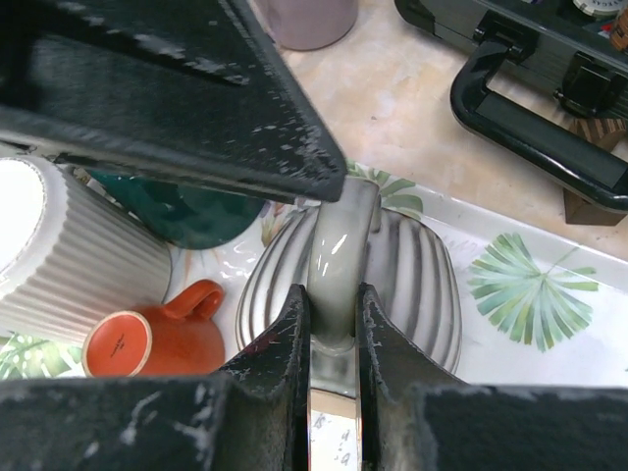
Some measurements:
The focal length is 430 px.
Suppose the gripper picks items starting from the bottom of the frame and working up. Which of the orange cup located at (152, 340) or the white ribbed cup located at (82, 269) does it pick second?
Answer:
the white ribbed cup
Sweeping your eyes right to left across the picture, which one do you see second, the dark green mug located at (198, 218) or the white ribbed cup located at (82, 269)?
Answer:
the white ribbed cup
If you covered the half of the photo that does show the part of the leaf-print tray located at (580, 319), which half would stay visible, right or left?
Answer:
left
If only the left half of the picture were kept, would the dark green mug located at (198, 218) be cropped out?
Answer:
no
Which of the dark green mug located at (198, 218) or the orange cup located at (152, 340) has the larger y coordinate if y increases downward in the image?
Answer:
the orange cup
